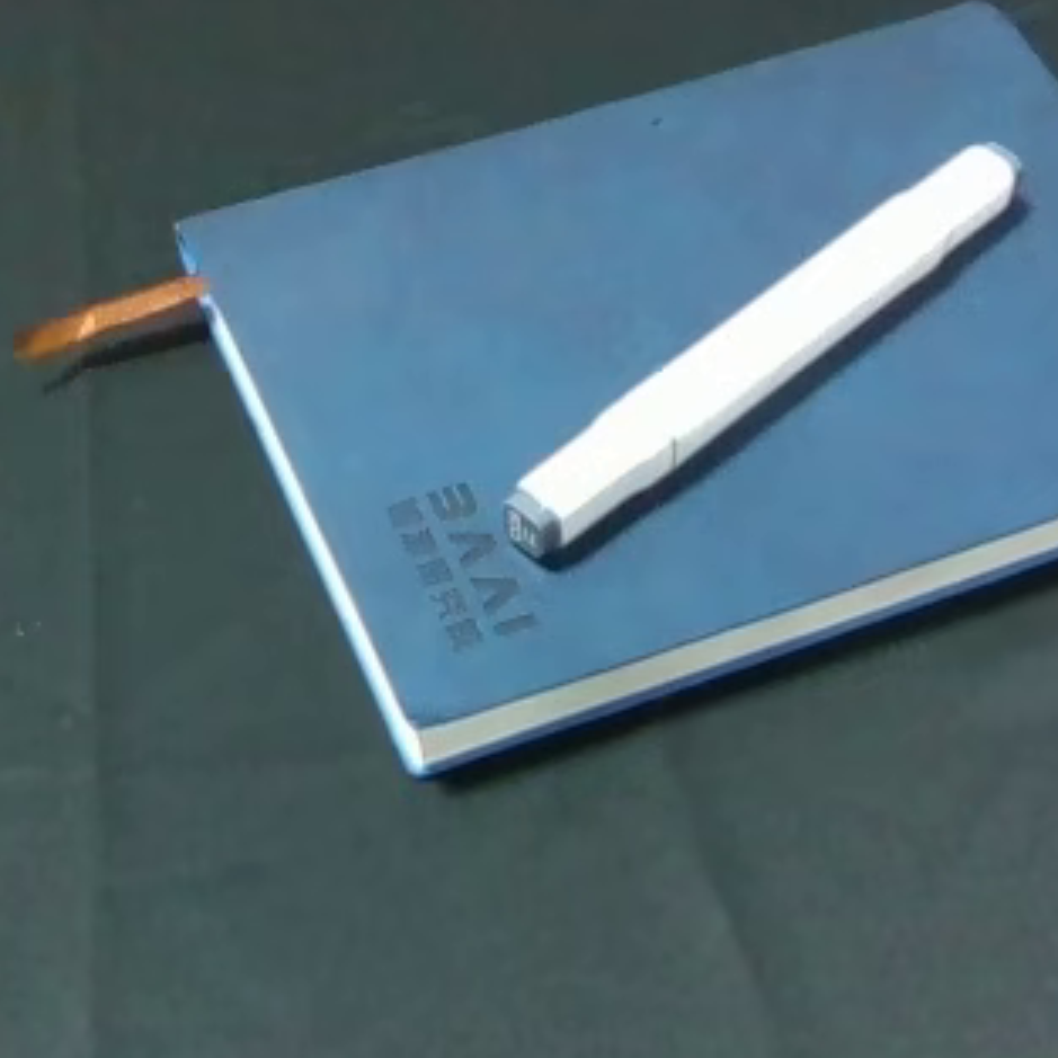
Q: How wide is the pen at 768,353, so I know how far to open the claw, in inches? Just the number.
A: 0.7
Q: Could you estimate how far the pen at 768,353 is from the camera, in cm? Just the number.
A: 42.3
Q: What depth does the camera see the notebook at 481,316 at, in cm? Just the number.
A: 44.5
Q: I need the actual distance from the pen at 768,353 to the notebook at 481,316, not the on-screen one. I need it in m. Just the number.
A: 0.064
